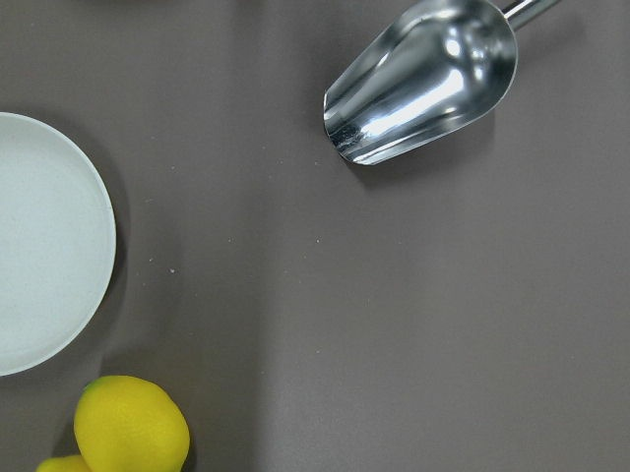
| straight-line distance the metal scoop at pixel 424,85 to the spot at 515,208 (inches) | 4.8 |
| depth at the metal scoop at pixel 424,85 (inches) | 13.5 |
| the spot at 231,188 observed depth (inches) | 14.4 |
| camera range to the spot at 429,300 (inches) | 14.1 |
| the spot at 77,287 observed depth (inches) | 14.2 |
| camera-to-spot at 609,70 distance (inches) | 14.5 |
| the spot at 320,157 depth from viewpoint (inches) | 14.5 |
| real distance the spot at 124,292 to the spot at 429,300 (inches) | 9.5 |
